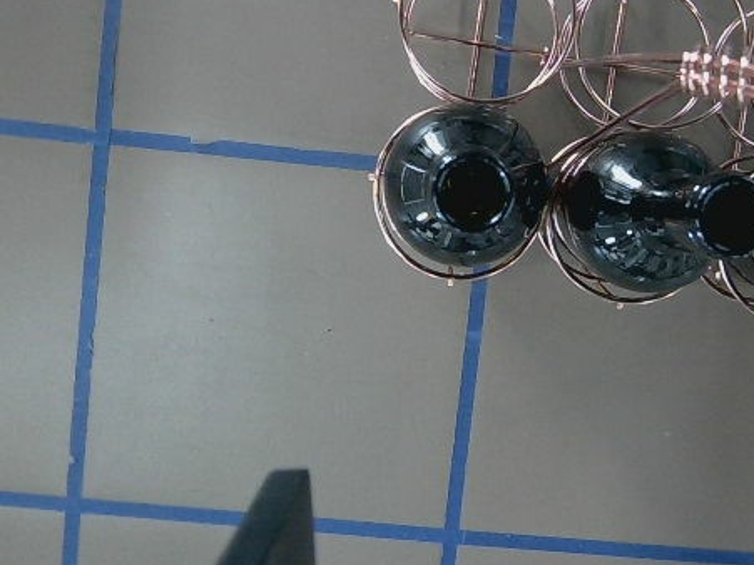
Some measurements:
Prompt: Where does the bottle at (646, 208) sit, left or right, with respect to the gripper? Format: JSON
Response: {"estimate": "right"}

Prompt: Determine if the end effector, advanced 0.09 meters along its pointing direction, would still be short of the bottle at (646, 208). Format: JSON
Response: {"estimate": true}

